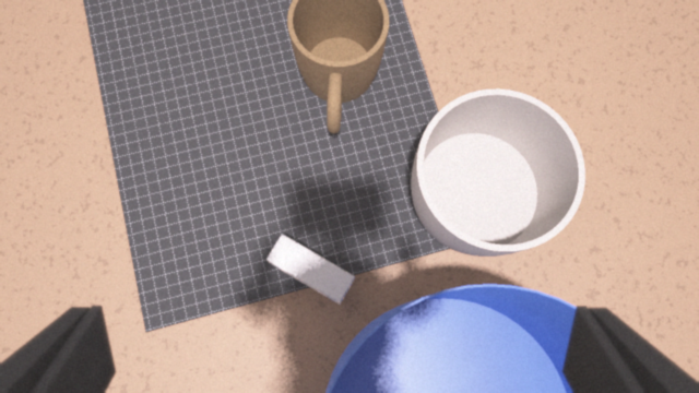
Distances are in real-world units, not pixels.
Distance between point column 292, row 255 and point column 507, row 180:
0.186 m
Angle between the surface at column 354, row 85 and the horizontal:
86 deg
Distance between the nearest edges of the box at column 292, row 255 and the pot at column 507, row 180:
0.066 m
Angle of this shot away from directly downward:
13 deg
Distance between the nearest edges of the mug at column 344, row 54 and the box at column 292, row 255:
0.087 m
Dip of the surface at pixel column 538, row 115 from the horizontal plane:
89 deg
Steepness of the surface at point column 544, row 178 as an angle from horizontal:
82 deg
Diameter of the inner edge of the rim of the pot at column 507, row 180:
0.108 m
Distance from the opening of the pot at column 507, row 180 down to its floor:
0.069 m
